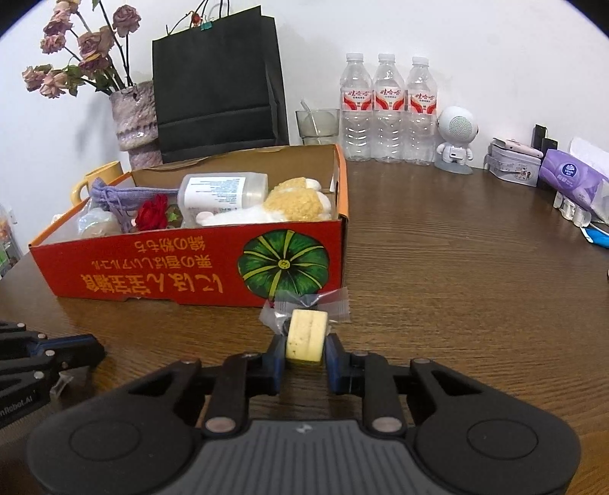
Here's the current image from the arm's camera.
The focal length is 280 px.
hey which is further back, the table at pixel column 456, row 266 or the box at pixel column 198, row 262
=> The table
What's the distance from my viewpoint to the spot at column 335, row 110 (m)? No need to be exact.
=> 0.51 m
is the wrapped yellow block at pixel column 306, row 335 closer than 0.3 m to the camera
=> Yes
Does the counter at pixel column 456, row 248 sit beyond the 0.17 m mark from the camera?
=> Yes
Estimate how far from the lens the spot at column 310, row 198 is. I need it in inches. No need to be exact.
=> 9 in
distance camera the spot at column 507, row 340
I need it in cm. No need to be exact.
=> 16 cm
